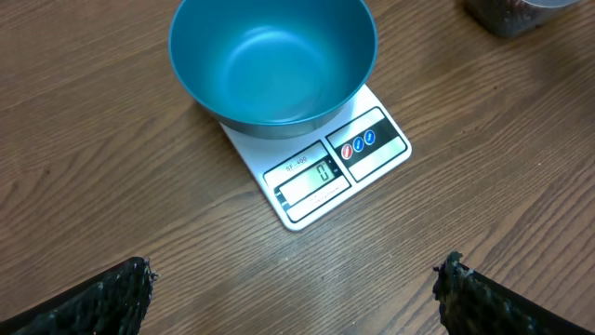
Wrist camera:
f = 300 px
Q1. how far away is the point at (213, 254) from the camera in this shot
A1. 11.1 inches

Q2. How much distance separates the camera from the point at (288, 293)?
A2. 10.7 inches

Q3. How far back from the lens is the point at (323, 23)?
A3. 11.8 inches

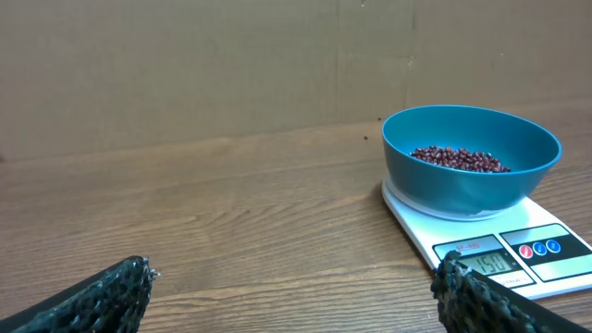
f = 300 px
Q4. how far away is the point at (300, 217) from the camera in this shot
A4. 14.8 inches

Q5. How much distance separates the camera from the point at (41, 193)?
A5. 18.4 inches

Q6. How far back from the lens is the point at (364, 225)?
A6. 14.0 inches

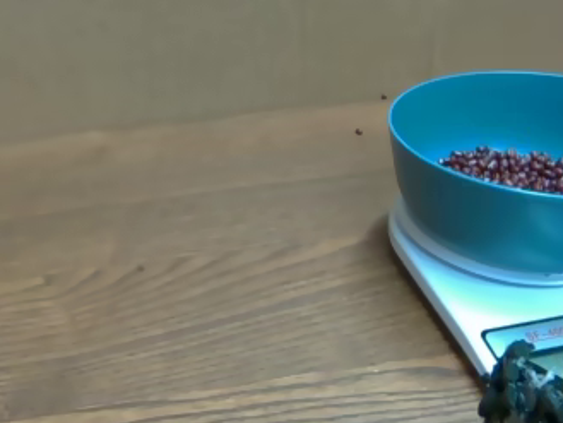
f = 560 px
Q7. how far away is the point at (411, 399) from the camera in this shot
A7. 11.7 inches

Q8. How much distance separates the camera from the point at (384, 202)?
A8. 18.0 inches

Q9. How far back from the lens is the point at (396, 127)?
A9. 13.7 inches

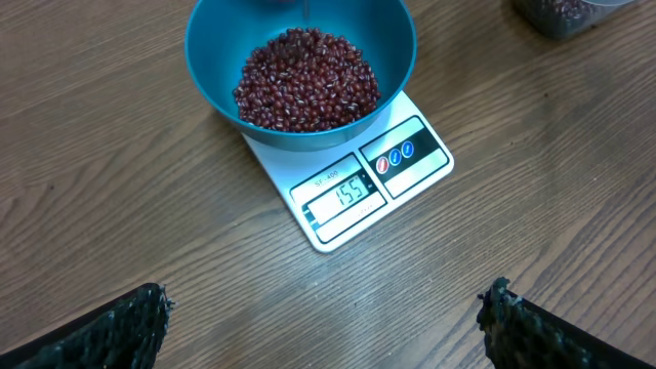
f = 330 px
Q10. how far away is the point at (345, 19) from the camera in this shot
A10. 12.0 inches

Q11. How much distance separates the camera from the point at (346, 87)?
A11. 11.0 inches

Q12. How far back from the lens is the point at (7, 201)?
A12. 11.7 inches

